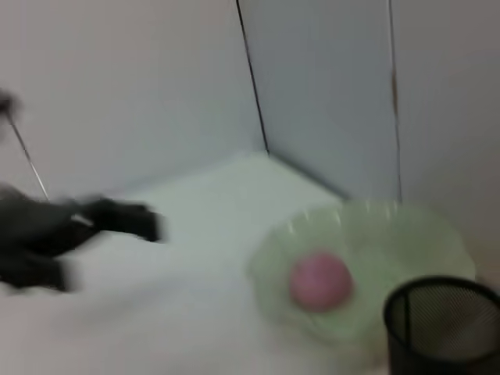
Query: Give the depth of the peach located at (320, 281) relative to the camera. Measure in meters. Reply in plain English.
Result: Measured from the camera, the peach located at (320, 281) is 0.472 m away.
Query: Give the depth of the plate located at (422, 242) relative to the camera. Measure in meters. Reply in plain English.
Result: Measured from the camera, the plate located at (422, 242) is 0.504 m away.
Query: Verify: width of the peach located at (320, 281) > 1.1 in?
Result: Yes.
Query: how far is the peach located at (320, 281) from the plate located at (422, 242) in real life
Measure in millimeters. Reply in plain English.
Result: A string stretched from the plate located at (422, 242) to the peach located at (320, 281) would measure 122 mm.
